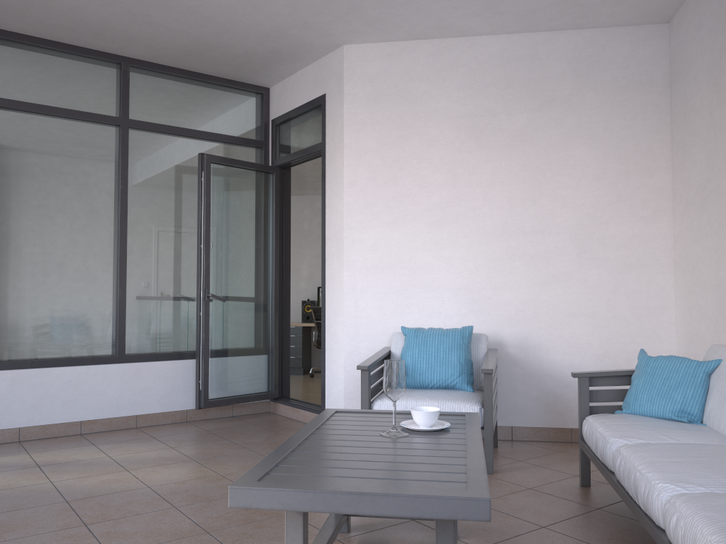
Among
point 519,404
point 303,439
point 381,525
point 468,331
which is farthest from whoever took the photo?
point 519,404

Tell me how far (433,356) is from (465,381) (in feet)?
0.83

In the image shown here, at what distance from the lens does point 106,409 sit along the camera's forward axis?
4725 mm

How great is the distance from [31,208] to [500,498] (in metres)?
3.73

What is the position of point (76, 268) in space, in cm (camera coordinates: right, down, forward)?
(-214, -3, 469)

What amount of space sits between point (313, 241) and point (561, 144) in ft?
18.6

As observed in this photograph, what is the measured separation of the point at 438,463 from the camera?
78.5 inches

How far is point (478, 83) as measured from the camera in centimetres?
455

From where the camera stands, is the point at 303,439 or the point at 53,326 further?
the point at 53,326

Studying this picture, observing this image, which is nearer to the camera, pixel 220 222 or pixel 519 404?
pixel 519 404

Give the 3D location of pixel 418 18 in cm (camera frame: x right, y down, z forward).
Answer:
(38, -173, 427)

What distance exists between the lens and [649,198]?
432cm

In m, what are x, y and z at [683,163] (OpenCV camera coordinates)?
(2.08, -0.71, 4.08)

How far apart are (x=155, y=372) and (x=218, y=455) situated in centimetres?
126

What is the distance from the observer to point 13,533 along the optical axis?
8.75 ft

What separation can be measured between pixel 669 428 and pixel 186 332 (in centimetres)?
369

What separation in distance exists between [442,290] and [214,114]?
8.26ft

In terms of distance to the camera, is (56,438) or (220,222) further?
(220,222)

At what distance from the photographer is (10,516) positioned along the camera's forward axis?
2.88 m

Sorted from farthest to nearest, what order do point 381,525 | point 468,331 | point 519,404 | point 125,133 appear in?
point 125,133 > point 519,404 > point 468,331 > point 381,525

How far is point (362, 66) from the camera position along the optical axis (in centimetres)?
469

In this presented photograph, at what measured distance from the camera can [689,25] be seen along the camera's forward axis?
3959mm

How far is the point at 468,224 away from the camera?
4.51 m
